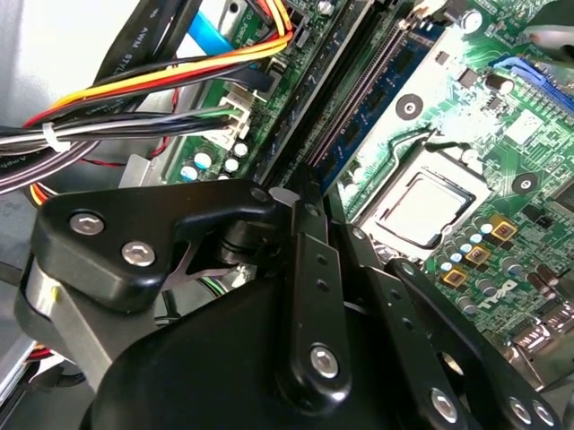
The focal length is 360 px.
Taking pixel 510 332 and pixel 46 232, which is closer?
pixel 46 232

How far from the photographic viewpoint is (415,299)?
0.372 feet

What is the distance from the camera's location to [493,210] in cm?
18.2

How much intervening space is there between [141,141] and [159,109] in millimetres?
20

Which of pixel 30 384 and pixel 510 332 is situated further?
pixel 510 332

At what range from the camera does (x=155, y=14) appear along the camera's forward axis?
9.2cm

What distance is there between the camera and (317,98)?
0.489 ft

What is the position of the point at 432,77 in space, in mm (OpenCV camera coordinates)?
(62, -57, 149)

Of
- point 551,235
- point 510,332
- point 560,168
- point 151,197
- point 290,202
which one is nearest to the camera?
point 151,197

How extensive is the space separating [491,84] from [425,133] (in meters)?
0.032

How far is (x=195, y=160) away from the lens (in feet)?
0.532

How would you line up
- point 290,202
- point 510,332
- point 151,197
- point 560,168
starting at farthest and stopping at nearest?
point 510,332 > point 560,168 > point 290,202 > point 151,197

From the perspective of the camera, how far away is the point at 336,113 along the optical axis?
0.151 m

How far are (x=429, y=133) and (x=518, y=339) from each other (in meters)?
0.163

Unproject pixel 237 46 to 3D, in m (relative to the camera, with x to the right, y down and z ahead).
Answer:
(-0.020, -0.068, 0.144)

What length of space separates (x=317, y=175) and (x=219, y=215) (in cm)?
6.9

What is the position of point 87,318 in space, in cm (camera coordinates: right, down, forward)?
(-3.8, 2.0, 6.7)

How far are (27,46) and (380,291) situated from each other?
18.5 cm

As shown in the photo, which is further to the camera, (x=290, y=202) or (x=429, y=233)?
(x=429, y=233)

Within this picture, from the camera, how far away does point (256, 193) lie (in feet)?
0.383

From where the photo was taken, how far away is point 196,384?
0.193ft

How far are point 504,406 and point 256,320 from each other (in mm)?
60

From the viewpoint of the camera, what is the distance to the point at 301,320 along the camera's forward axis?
0.073m
